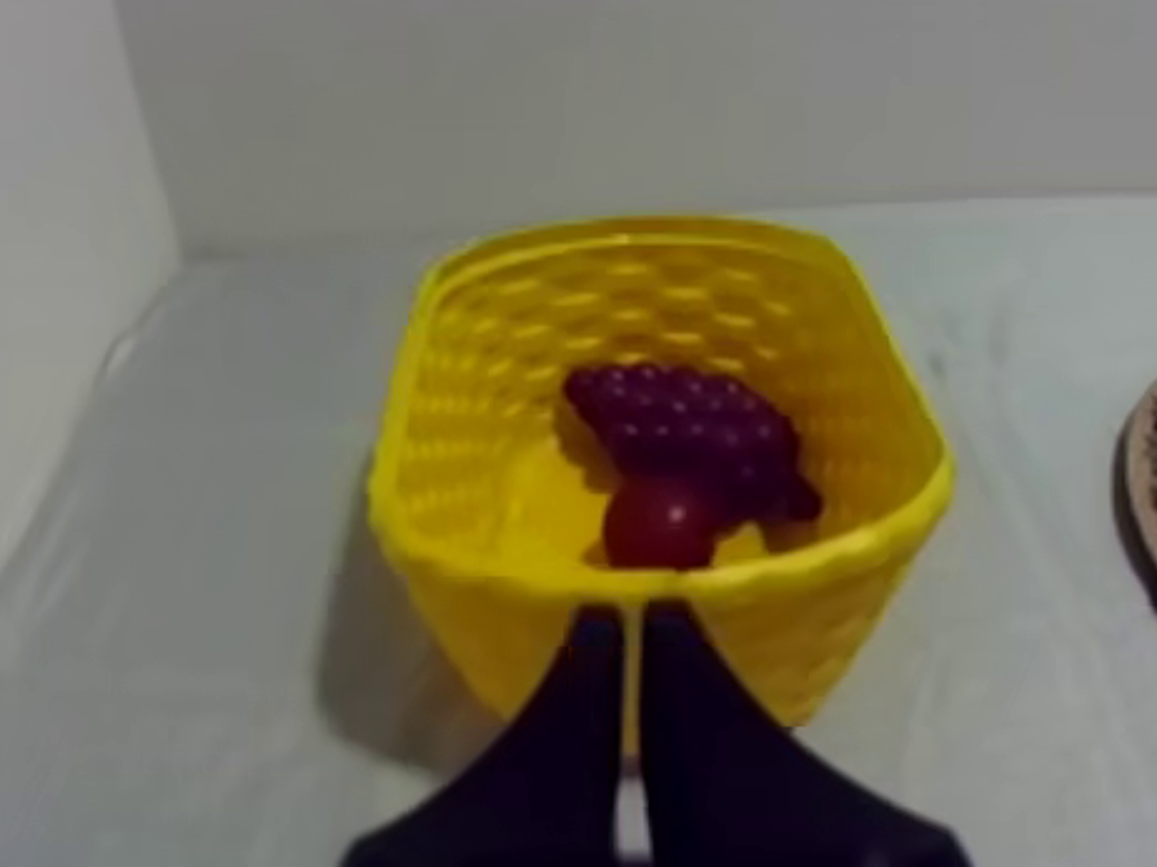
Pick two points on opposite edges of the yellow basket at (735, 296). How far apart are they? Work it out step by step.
Real size ≈ 18.1 cm
Opposite edges: (377, 460), (950, 476)
Size in the image = √((950 − 377)² + (476 − 460)²) = 573 px
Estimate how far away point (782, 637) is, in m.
0.266
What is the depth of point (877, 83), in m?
0.620
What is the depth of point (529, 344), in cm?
44.3
